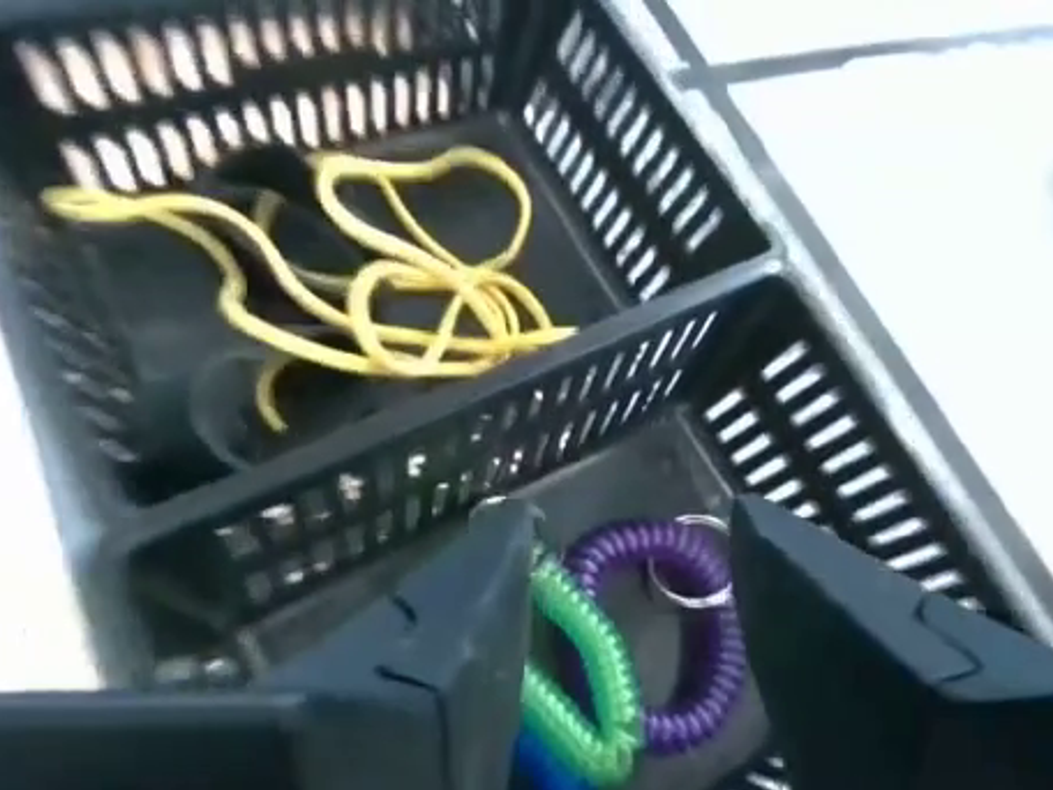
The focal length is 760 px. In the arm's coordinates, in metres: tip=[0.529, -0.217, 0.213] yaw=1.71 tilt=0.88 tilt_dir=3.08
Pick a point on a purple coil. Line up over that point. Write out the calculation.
Purple coil: at (622, 543)
Going straight down, the gripper lands at: (537, 653)
Offset right in the picture ≈ 0.021 m
Offset up in the picture ≈ 0.027 m
Picture right, in the arm's axes = (cos(yaw), sin(yaw)) = (cos(1.71), sin(1.71)) = (-0.139, 0.990)
Picture up, in the arm's axes = (-sin(yaw), cos(yaw)) = (-0.990, -0.139)
Move = offset right · picture right + offset up · picture up = 0.021 · (-0.139, 0.990) + 0.027 · (-0.990, -0.139) = (-0.030, 0.017) m
New position = tip + move = (0.529, -0.217) + (-0.030, 0.017) = (0.499, -0.200) m
Length of the move = √((-0.030)² + 0.017²) = 0.034 m
Lined up before moving (within 0.02 m)? 0.034 ≥ 0.02, so no
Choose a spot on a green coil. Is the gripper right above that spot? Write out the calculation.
Green coil: at (592, 749)
Going straight down, the gripper lands at: (537, 653)
Offset right in the picture ≈ 0.011 m
Offset up in the picture ≈ -0.022 m
Picture right, in the arm's axes = (cos(yaw), sin(yaw)) = (cos(1.71), sin(1.71)) = (-0.139, 0.990)
Picture up, in the arm's axes = (-sin(yaw), cos(yaw)) = (-0.990, -0.139)
Move = offset right · picture right + offset up · picture up = 0.011 · (-0.139, 0.990) + (-0.022) · (-0.990, -0.139) = (0.020, 0.014) m
New position = tip + move = (0.529, -0.217) + (0.020, 0.014) = (0.549, -0.203) m
Length of the move = √(0.020² + 0.014²) = 0.024 m
Lined up (within 0.02 m)? 0.024 ≥ 0.02, so no
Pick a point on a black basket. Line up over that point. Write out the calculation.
Black basket: at (38, 107)
Going straight down, the gripper lands at: (537, 653)
Offset right in the picture ≈ -0.121 m
Offset up in the picture ≈ 0.100 m
Picture right, in the arm's axes = (cos(yaw), sin(yaw)) = (cos(1.71), sin(1.71)) = (-0.139, 0.990)
Picture up, in the arm's axes = (-sin(yaw), cos(yaw)) = (-0.990, -0.139)
Move = offset right · picture right + offset up · picture up = -0.121 · (-0.139, 0.990) + 0.100 · (-0.990, -0.139) = (-0.082, -0.134) m
New position = tip + move = (0.529, -0.217) + (-0.082, -0.134) = (0.447, -0.351) m
Length of the move = √((-0.082)² + (-0.134)²) = 0.157 m
Lined up before moving (within 0.02 m)? 0.157 ≥ 0.02, so no
